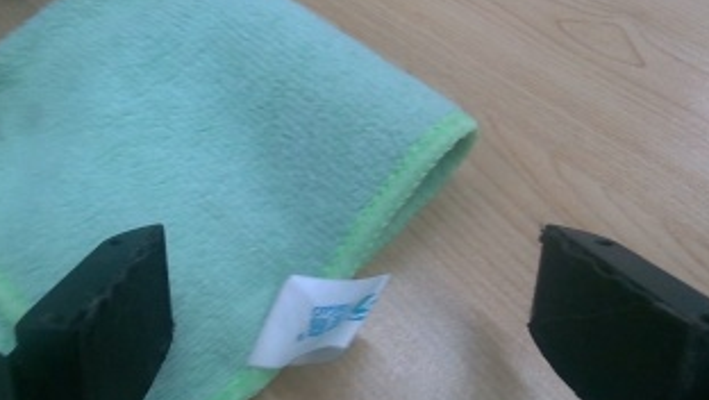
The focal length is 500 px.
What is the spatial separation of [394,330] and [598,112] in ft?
0.311

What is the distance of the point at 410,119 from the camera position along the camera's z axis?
121 millimetres

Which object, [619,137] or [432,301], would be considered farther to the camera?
[619,137]

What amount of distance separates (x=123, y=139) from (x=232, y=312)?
0.062m

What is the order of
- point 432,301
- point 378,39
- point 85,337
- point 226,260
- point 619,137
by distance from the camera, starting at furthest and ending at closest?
point 378,39 → point 619,137 → point 432,301 → point 226,260 → point 85,337

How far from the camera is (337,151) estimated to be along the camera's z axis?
0.123 meters

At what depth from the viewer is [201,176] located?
0.403ft

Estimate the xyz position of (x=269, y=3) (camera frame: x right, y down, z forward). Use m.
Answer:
(-0.024, -0.056, 0.141)

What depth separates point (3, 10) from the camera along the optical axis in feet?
0.605

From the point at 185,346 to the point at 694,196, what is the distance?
14.0cm

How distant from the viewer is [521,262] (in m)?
0.135

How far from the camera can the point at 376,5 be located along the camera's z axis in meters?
0.184

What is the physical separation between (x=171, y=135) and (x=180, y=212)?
0.027 meters

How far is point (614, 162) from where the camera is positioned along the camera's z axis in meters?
0.151

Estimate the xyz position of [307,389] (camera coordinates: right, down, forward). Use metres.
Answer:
(-0.011, 0.046, 0.117)

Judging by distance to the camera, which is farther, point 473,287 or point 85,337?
point 473,287

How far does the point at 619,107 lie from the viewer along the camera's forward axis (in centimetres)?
16.1

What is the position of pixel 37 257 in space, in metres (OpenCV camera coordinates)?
(-0.073, 0.013, 0.106)

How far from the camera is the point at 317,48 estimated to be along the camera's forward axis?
0.435 ft

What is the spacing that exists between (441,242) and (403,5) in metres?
0.094

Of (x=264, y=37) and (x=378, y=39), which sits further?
(x=378, y=39)

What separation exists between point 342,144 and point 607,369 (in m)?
0.073

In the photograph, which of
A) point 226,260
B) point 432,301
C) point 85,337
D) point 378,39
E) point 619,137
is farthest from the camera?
point 378,39
